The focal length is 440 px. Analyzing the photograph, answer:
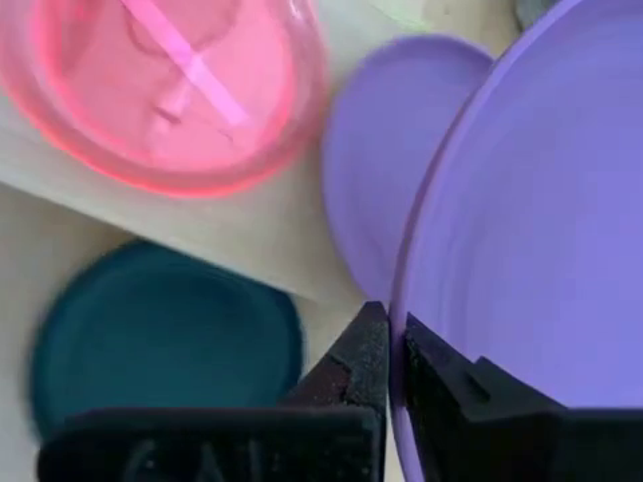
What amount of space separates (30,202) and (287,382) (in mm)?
238

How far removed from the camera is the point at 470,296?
0.406 ft

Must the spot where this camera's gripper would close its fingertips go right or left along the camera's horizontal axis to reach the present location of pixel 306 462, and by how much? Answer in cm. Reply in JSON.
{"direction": "left", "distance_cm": 1.7}

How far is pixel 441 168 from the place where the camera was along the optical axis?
99 millimetres

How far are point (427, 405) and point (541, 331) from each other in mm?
79

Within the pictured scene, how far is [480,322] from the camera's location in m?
0.126

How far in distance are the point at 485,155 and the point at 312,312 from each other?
0.306 m

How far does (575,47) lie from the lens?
11.4cm

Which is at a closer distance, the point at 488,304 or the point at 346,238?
the point at 488,304

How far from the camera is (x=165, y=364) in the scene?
340 mm

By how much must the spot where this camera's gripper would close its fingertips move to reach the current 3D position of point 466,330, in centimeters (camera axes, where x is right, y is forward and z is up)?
(2.7, 1.5, -0.7)

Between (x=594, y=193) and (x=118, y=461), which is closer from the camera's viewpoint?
(x=118, y=461)

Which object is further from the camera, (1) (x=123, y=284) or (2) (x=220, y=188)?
(1) (x=123, y=284)

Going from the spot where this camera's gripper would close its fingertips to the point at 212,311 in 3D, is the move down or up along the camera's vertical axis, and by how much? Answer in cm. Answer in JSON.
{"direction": "down", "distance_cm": 3.8}

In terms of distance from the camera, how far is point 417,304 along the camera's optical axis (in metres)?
0.113

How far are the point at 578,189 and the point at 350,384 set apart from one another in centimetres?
10.4

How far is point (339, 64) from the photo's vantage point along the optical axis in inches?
10.56

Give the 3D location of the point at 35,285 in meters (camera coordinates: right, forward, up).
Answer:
(-0.200, 0.312, -0.032)

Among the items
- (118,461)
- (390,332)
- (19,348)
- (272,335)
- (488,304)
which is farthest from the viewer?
(272,335)

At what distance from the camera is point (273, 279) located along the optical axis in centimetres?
23.9

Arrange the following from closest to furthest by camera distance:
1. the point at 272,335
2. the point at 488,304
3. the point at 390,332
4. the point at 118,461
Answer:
the point at 118,461
the point at 390,332
the point at 488,304
the point at 272,335

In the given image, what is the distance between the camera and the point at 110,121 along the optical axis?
0.691ft

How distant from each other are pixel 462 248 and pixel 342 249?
0.115m

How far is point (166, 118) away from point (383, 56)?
0.386 feet

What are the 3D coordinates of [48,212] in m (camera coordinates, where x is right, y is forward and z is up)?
(-0.196, 0.320, 0.021)

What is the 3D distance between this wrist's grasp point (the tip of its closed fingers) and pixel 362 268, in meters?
0.129

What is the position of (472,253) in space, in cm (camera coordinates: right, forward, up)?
(4.3, 12.2, -0.4)
